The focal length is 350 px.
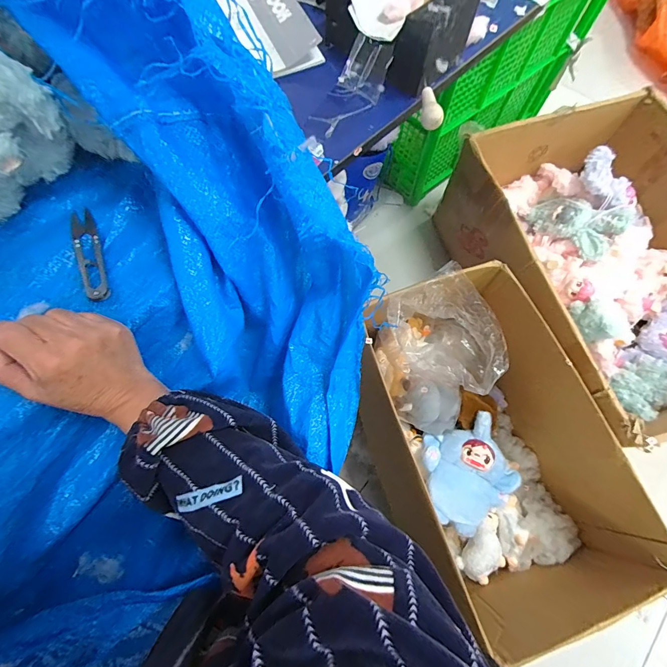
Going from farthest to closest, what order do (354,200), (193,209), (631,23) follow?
(631,23), (354,200), (193,209)

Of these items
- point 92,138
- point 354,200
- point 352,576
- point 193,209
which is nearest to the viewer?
point 352,576

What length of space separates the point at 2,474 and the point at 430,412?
61.0 cm

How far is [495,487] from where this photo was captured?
0.684 m

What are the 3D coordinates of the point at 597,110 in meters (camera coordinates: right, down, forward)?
(0.592, -0.501, 0.792)

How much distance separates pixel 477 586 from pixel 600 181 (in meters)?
0.902

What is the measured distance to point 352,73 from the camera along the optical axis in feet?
1.413

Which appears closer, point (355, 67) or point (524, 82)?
point (355, 67)

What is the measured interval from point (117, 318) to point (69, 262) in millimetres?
79

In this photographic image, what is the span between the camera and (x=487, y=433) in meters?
0.702

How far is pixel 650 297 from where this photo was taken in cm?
79.0

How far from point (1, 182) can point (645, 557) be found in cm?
92.9

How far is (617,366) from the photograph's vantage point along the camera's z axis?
31.06 inches

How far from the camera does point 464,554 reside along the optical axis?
693 mm

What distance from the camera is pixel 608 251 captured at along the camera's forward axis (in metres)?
0.806

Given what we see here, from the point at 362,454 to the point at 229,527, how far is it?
513 millimetres

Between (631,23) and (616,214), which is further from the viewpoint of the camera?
(631,23)

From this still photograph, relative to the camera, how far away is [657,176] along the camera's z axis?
32.35 inches

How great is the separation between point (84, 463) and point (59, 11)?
388 millimetres

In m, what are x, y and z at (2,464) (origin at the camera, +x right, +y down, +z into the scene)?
(-0.276, 0.109, 0.294)

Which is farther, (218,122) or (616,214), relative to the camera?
(616,214)

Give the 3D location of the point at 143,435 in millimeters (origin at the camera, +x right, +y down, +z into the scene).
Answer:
(-148, 79, 275)

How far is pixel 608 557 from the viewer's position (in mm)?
597
